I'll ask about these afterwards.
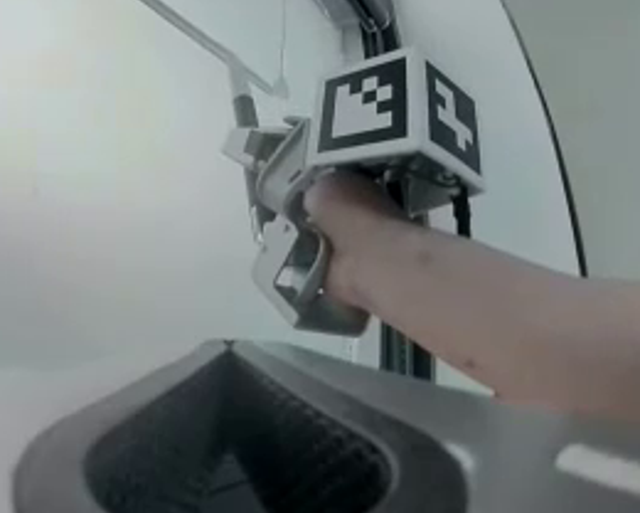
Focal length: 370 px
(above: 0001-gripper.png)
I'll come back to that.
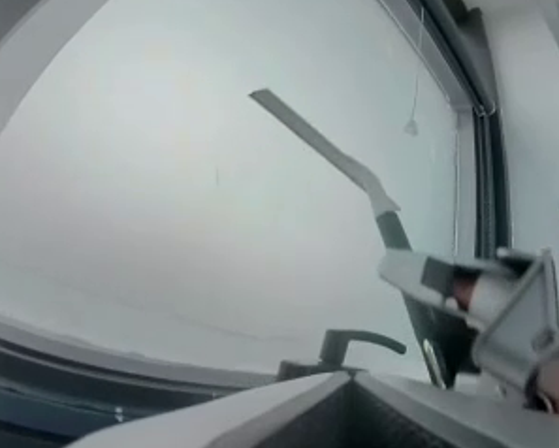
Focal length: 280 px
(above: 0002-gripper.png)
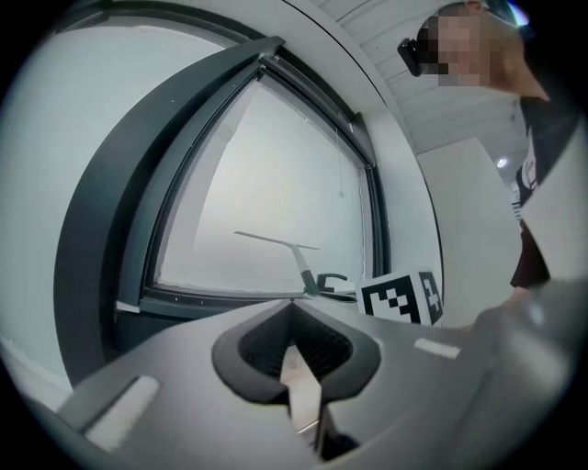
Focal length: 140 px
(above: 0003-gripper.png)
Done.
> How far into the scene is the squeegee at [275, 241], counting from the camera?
Approx. 13.2 inches.
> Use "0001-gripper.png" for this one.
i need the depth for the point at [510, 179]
Approx. 25.5 inches.
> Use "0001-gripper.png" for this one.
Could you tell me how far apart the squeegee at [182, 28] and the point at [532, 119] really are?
Approx. 24.5 inches.
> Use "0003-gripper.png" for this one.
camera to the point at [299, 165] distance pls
Approx. 17.7 inches.
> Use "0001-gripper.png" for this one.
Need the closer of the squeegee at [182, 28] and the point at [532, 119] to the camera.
The squeegee at [182, 28].
